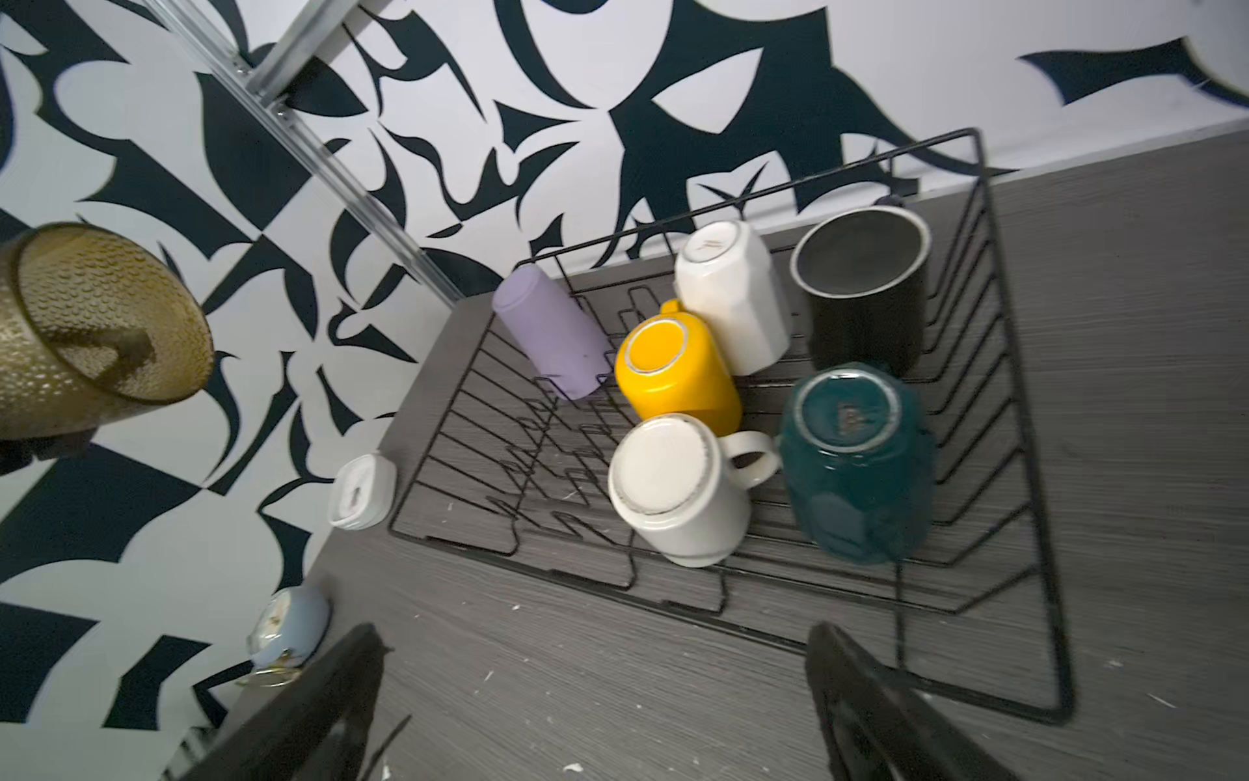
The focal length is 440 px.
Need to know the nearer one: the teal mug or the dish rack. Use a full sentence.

Between the teal mug and the dish rack, the one closer to the camera is the teal mug.

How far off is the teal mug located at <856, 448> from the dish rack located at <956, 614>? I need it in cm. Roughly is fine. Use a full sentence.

Between the dish rack located at <956, 614> and the teal mug located at <856, 448>, the distance is 15 cm.

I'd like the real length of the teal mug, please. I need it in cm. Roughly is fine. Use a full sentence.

At its longest, the teal mug measures roughly 12 cm.

